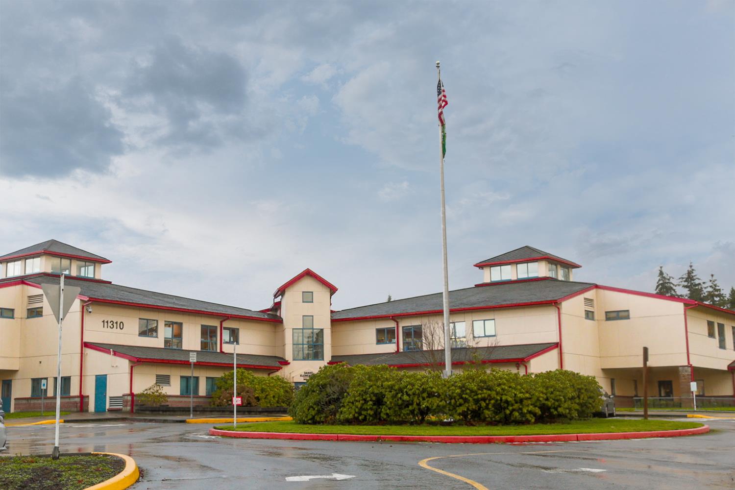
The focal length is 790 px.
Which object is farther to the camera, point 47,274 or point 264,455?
point 47,274

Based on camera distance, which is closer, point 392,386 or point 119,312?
point 392,386

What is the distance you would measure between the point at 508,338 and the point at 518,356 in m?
3.40

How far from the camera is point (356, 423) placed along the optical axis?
2552cm

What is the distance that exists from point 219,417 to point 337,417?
50.6 feet

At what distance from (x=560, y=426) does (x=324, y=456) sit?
10.2m

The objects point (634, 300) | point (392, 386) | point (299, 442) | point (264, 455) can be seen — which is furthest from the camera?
point (634, 300)

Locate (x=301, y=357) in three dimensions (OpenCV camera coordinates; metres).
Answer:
(-4.36, 7.38, 51.66)

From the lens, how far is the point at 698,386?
174 feet

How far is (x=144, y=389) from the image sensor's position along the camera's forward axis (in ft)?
141

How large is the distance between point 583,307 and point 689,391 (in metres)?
7.57

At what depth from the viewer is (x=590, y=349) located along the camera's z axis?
48031mm

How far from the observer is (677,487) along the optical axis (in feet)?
35.6

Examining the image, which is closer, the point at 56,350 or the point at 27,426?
the point at 27,426

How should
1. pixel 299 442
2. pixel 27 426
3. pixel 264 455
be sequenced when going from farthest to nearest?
pixel 27 426 > pixel 299 442 > pixel 264 455

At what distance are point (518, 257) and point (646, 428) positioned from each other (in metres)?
31.6

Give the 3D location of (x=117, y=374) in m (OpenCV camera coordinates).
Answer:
(-13.30, 6.89, 41.88)

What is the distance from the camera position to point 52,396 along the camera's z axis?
4472cm

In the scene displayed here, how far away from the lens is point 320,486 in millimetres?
11062

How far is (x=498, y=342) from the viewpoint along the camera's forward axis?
4716cm

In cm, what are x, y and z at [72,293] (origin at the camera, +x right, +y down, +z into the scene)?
(-525, 87, 1401)

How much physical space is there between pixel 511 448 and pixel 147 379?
97.8 feet

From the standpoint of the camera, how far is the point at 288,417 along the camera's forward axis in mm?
38281
